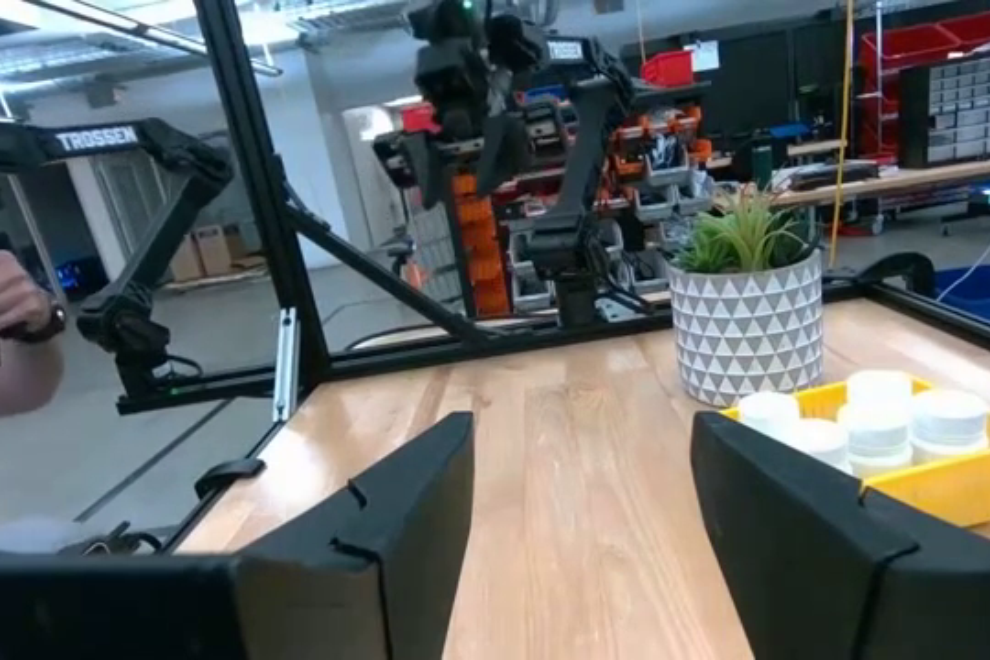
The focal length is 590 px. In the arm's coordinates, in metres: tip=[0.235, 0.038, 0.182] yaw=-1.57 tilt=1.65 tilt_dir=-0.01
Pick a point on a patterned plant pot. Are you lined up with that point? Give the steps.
Patterned plant pot: at (747, 314)
Going straight down, the gripper lands: below the picture
Gap right in the picture ~ 0.156 m
Gap up in the picture ~ 0.384 m
Picture right, in the arm's axes = (cos(yaw), sin(yaw)) = (cos(-1.57), sin(-1.57)) = (0.001, -1.000)
Picture up, in the arm's axes = (-sin(yaw), cos(yaw)) = (1.000, 0.001)
Move = gap right * picture right + gap up * picture up = 0.156 * (0.001, -1.000) + 0.384 * (1.000, 0.001) = (0.384, -0.156) m
New position = tip + move = (0.235, 0.038) + (0.384, -0.156) = (0.619, -0.118) m
Distance to move = sqrt(0.384**2 + (-0.156)**2) = 0.414 m
Lined up (within 0.02 m)? 0.414 >= 0.02, so no
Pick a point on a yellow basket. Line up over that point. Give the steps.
Yellow basket: at (963, 486)
Going straight down, the gripper lands: below the picture
Gap right in the picture ~ 0.199 m
Gap up in the picture ~ 0.183 m
Picture right, in the arm's axes = (cos(yaw), sin(yaw)) = (cos(-1.57), sin(-1.57)) = (0.001, -1.000)
Picture up, in the arm's axes = (-sin(yaw), cos(yaw)) = (1.000, 0.001)
Move = gap right * picture right + gap up * picture up = 0.199 * (0.001, -1.000) + 0.183 * (1.000, 0.001) = (0.183, -0.199) m
New position = tip + move = (0.235, 0.038) + (0.183, -0.199) = (0.418, -0.161) m
Distance to move = sqrt(0.183**2 + (-0.199)**2) = 0.270 m
Lined up before the move (within 0.02 m)? 0.270 >= 0.02, so no
